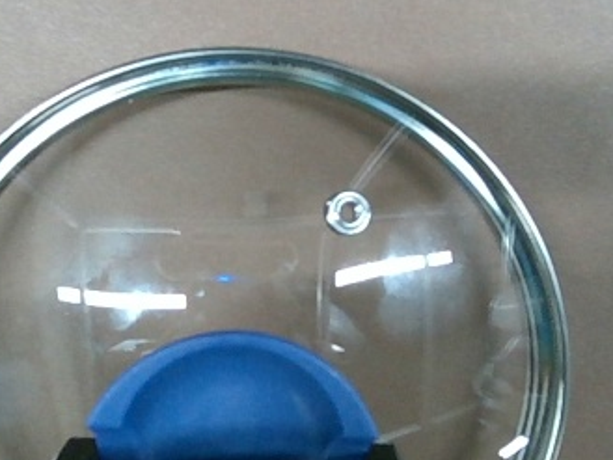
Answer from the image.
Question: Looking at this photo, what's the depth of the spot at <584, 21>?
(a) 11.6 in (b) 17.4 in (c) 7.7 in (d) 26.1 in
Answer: (c) 7.7 in

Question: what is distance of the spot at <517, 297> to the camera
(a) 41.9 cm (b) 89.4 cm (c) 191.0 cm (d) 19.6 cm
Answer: (d) 19.6 cm

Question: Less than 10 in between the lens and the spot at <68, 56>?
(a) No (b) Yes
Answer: (b) Yes

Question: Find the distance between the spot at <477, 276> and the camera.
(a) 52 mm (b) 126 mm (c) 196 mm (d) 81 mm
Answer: (c) 196 mm

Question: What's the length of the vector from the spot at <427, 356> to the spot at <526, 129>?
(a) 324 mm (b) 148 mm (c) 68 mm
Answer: (c) 68 mm

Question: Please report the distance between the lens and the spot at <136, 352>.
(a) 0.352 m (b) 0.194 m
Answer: (b) 0.194 m

